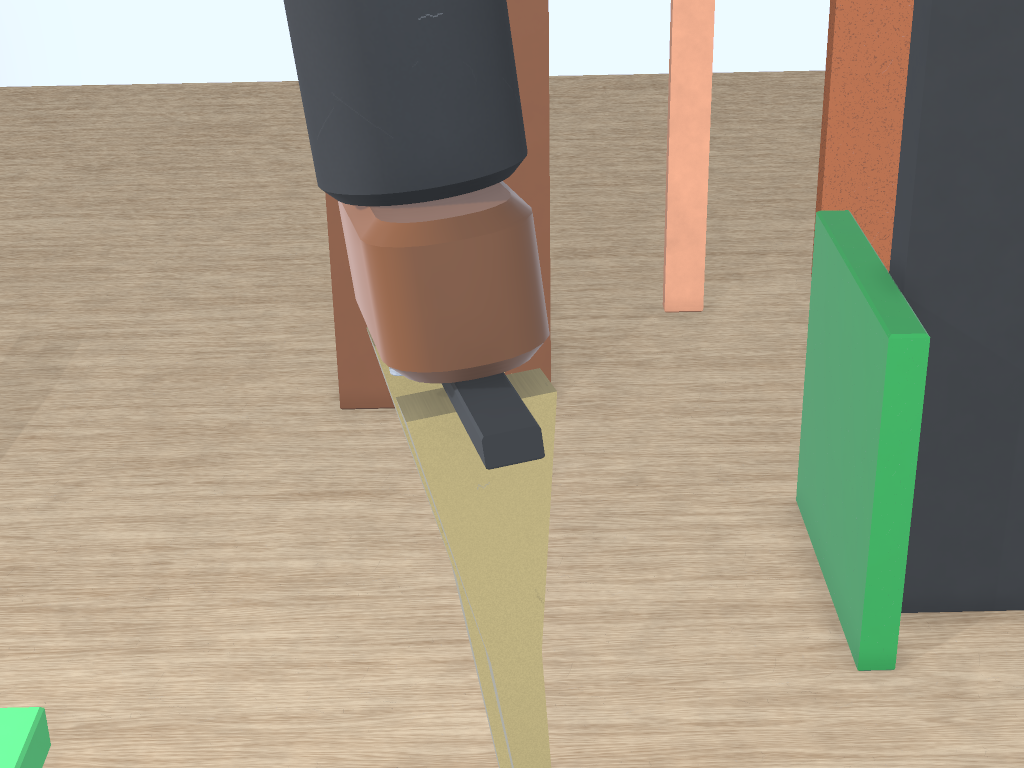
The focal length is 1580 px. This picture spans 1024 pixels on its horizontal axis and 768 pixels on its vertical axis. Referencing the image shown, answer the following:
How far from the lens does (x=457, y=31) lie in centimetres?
28.3

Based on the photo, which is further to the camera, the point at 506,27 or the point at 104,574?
the point at 104,574

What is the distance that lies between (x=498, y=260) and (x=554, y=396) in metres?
0.030

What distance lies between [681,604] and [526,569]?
2050 millimetres

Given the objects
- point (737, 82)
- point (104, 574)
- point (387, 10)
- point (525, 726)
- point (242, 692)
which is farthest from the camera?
point (737, 82)

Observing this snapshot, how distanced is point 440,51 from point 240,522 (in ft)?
7.660

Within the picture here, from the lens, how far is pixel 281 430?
112.43 inches

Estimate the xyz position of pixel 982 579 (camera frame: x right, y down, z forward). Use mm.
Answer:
(675, 280, 2267)

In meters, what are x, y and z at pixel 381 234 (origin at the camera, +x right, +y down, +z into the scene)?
(-0.023, -0.027, 0.282)

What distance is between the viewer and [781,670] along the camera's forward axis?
217.2 centimetres

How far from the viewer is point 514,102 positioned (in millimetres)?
298

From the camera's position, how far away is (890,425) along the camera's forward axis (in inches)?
78.84

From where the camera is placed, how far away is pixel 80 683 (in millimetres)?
2171

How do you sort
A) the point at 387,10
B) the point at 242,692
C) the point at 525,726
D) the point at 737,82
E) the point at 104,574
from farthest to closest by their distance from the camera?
the point at 737,82, the point at 104,574, the point at 242,692, the point at 525,726, the point at 387,10

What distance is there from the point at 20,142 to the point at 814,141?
2257 millimetres

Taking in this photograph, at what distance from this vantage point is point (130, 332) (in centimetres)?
327.2

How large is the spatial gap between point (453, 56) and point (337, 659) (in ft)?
6.538

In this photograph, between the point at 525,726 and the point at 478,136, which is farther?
the point at 525,726

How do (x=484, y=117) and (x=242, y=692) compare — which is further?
(x=242, y=692)

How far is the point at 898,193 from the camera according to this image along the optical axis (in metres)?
2.091

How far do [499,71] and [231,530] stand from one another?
90.89 inches

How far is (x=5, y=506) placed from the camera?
8.597 feet

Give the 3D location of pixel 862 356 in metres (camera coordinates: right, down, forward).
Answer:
(0.464, -0.036, 2.093)
